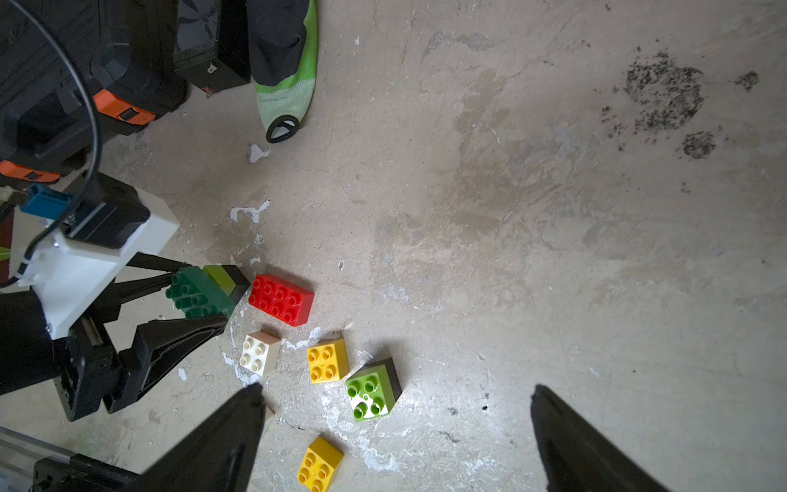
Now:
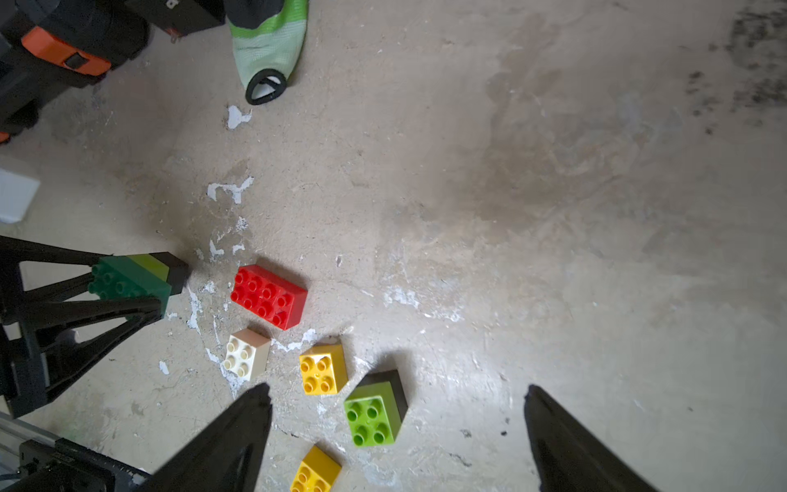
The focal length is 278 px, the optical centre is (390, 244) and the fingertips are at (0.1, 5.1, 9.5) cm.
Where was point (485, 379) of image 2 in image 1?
[466, 360]
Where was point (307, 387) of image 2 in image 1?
[313, 375]
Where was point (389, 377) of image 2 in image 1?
[384, 362]
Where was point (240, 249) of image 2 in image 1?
[256, 261]
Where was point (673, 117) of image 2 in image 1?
[594, 140]
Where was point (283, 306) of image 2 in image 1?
[293, 305]
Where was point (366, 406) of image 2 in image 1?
[364, 381]
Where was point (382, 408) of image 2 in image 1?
[378, 384]
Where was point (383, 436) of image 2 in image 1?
[378, 408]
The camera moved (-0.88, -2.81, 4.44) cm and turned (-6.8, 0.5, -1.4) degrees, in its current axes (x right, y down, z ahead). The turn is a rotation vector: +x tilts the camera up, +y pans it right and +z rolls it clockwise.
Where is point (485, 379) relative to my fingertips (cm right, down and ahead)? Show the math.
Same point in image 1: (466, 360)
Lens distortion: small
Without the rotation = (466, 360) rotated by (6.8, -0.5, 1.4) degrees = (458, 324)
Parallax in y = 324 - 379 = -55 px
Pixels from centre = 324 - 244 = 80 px
Depth = (focal length * move down - pixels from centre * move ahead) / parallax = (278 * (-2.81) - 80 * 4.44) / (-55) = (-781.18 - 355.2) / (-55) = -1136.38 / (-55) = 20.7 cm
Right of the camera ≈ 7.0 cm
Down from the camera ≈ 9.4 cm
Offset = (right, down, depth) - fingertips = (7.0, 9.4, 20.7) - (0.1, 5.1, 9.5) = (6.9, 4.3, 11.2) cm
Would the fingertips close on that exact spot? no
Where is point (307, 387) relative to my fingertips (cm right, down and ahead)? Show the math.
Same point in image 1: (313, 375)
Lens distortion: small
Without the rotation = (313, 375) rotated by (6.8, -0.5, 1.4) degrees = (311, 335)
Parallax in y = 335 - 387 = -52 px
Pixels from centre = 335 - 244 = 91 px
Depth = (focal length * move down - pixels from centre * move ahead) / parallax = (278 * (-2.81) - 91 * 4.44) / (-52) = (-781.18 - 404.04) / (-52) = -1185.22 / (-52) = 22.8 cm
Right of the camera ≈ -6.8 cm
Down from the camera ≈ 10.9 cm
Offset = (right, down, depth) - fingertips = (-6.8, 10.9, 22.8) - (0.1, 5.1, 9.5) = (-6.9, 5.8, 13.3) cm
Would the fingertips close on that exact spot? no
